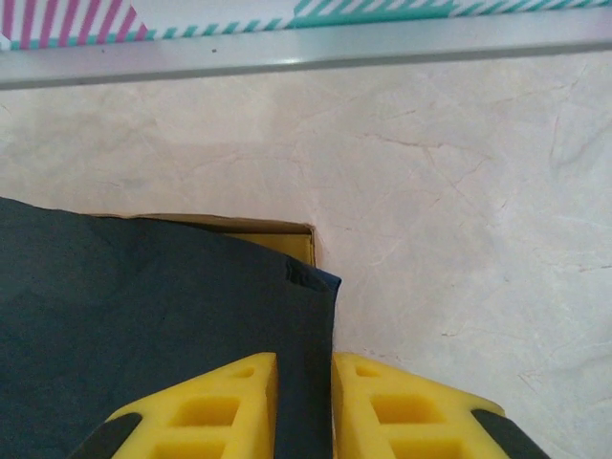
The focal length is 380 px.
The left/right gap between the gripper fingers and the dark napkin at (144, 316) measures 0.057m to the left.
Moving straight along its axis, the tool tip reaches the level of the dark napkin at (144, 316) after 0.039m.
